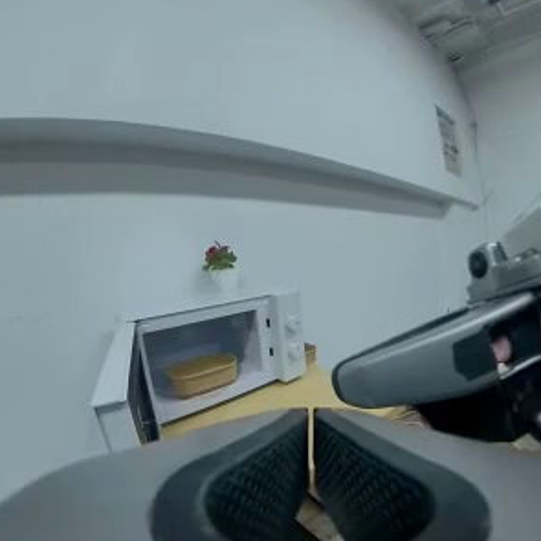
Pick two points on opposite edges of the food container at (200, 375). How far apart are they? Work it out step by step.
True size ≈ 16.3 cm
Opposite edges: (171, 384), (238, 363)
Size in pixels = √((238 - 171)² + (384 - 363)²) = 70 px
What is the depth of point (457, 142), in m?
2.144
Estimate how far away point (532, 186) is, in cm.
207.6
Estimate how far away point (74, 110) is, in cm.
53.3
